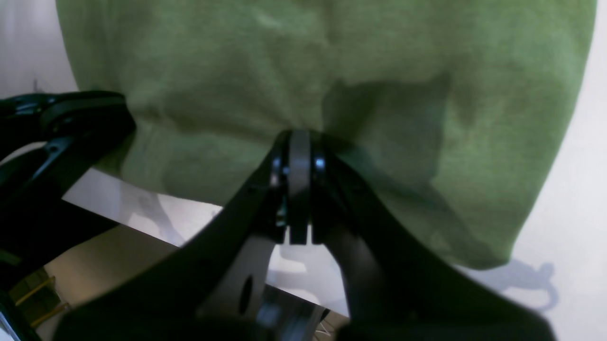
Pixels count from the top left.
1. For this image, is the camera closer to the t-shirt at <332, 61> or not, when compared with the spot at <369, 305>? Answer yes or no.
no
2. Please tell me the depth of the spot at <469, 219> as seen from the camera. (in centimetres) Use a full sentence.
From where the picture was taken, the spot at <469, 219> is about 10.7 cm away.
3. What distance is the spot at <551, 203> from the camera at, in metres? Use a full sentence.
The z-distance from the camera to the spot at <551, 203> is 0.100 m.
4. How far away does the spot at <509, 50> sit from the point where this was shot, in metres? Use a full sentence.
The estimated depth of the spot at <509, 50> from the camera is 0.084 m.
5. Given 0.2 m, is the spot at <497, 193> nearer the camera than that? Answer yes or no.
yes
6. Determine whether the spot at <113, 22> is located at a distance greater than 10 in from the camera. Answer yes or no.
no
